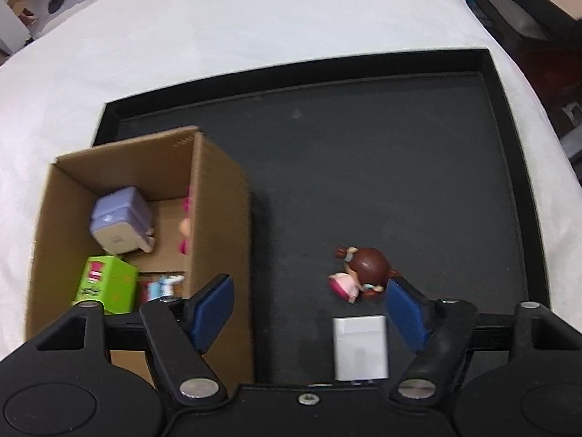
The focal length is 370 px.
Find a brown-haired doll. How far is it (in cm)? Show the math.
Position in the image: (368, 269)
Edge pixels: (338, 295), (378, 250)
Size in the image = √((378 - 338)² + (295 - 250)²) = 60 px
Actual size ≈ 4.3 cm
Depth = focal length × actual size / size in the image = 370 × 4.3 / 60 = 26.5 cm
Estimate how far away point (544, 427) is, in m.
0.04
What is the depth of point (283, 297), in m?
0.28
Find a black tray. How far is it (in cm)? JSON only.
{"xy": [396, 153], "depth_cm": 31.4}
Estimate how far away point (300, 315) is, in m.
0.28
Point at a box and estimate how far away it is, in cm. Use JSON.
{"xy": [167, 162], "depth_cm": 26.9}
